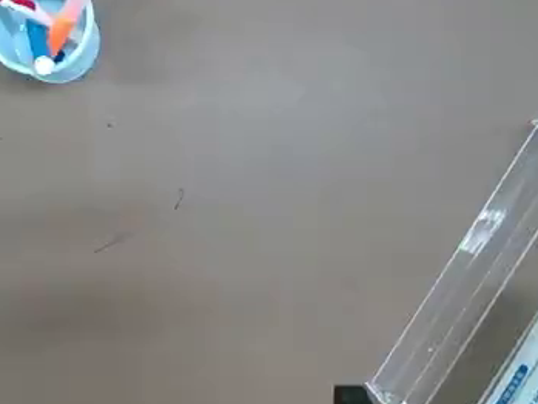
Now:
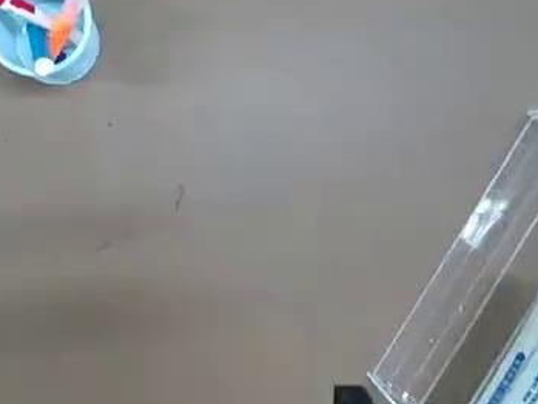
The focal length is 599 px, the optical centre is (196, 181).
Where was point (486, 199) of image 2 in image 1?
[489, 208]
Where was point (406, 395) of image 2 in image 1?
out of view
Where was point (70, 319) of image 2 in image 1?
[64, 323]
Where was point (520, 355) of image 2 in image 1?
[522, 367]
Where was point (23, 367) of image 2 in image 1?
[16, 371]
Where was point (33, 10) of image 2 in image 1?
[33, 6]
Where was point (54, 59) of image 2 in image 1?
[54, 57]
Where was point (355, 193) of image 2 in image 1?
[356, 199]
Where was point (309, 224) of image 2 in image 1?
[309, 230]
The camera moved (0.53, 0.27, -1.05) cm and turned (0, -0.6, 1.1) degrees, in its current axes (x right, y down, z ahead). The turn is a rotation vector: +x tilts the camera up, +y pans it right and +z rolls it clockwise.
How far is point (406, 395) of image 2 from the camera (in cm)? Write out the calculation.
In image 1: out of view, so can't triangulate
Depth by eye ≈ 60.7 cm
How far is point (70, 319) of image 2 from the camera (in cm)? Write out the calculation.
In image 1: (64, 323)
Lens distortion: small
Corrected for the turn = (64, 323) rotated by (0, 0.6, -1.1) degrees = (73, 325)
Shift in y = 325 - 319 = 6 px, too small to triangulate
Depth by eye ≈ 59.5 cm
